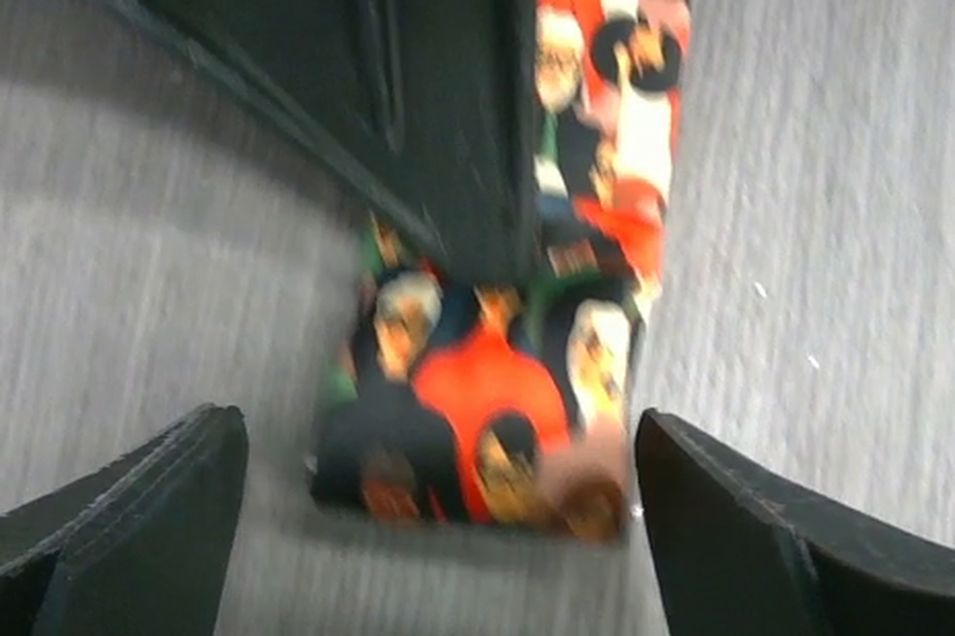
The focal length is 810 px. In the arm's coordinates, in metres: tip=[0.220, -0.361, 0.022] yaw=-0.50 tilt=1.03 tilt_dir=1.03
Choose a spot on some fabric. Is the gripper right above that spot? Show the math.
Fabric: at (472, 398)
Spot straight below the gripper: (440, 430)
Error right in the image ≈ 0.005 m
Error up in the image ≈ 0.005 m
Image right, in the arm's axes = (cos(yaw), sin(yaw)) = (cos(-0.50), sin(-0.50)) = (0.878, -0.479)
Image up, in the arm's axes = (-sin(yaw), cos(yaw)) = (0.479, 0.878)
Move = error right × image right + error up × image up = 0.005 × (0.878, -0.479) + 0.005 × (0.479, 0.878) = (0.007, 0.002) m
Goal = tip + move = (0.220, -0.361) + (0.007, 0.002) = (0.227, -0.359) m
Distance to move = √(0.007² + 0.002²) = 0.007 m
Lined up (within 0.02 m)? 0.007 < 0.02, so yes
